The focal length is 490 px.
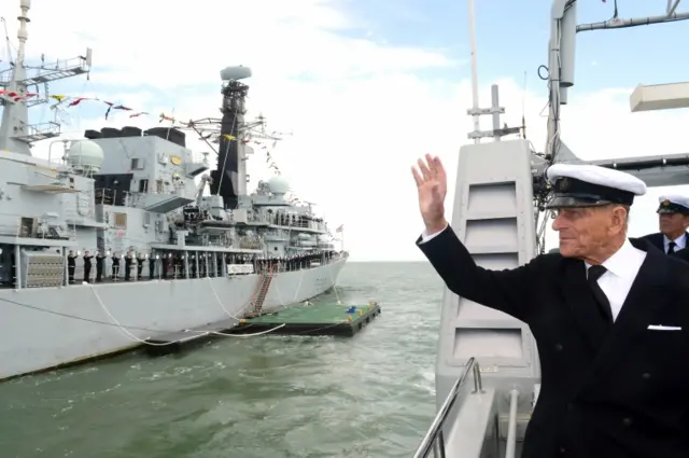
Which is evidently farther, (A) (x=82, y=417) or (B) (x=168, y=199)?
(B) (x=168, y=199)

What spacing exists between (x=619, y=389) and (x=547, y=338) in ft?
0.84

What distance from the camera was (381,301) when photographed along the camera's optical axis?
3569 centimetres

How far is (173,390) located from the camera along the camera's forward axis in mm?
11109

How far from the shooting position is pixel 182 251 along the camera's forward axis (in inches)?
817

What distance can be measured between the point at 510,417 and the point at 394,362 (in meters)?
12.0

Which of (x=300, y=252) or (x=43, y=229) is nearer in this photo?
(x=43, y=229)

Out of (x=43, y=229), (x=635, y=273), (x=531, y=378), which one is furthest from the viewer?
(x=43, y=229)

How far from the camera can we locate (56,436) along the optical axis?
840cm

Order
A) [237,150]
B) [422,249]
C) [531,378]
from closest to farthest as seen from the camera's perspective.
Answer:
1. [422,249]
2. [531,378]
3. [237,150]

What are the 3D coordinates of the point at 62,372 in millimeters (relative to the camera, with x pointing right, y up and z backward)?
(-7167, -3645, -12492)

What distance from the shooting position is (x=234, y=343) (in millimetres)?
16953

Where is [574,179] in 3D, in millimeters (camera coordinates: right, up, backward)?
(781, 168, -1667)

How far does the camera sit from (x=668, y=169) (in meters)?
5.01

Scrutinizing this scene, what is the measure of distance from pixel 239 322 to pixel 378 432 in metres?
11.6

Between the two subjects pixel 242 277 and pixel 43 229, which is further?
pixel 242 277

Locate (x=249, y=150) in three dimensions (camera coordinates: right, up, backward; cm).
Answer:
(-625, 516, -3219)

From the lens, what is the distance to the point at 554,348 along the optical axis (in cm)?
158

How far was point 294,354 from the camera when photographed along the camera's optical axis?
15.1 m

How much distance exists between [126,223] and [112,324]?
18.2 feet

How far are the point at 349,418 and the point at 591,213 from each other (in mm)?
8491

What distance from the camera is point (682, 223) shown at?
11.5 ft

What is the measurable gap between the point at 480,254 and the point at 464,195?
1.72 ft
